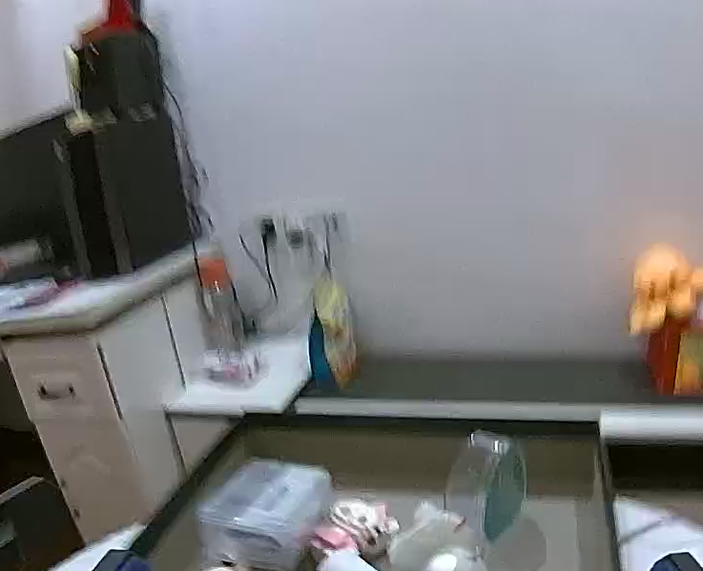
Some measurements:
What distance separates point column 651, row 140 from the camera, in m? 1.150 metres
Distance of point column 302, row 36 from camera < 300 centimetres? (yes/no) Yes
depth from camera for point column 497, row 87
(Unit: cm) 122.5 centimetres
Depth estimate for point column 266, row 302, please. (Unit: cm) 151.9 centimetres
